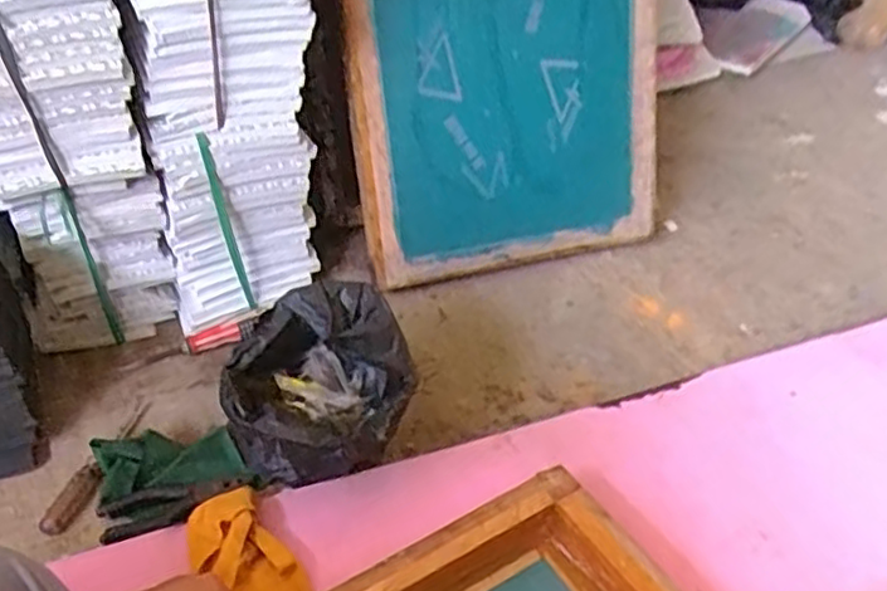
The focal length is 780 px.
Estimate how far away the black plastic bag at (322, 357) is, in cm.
76.1
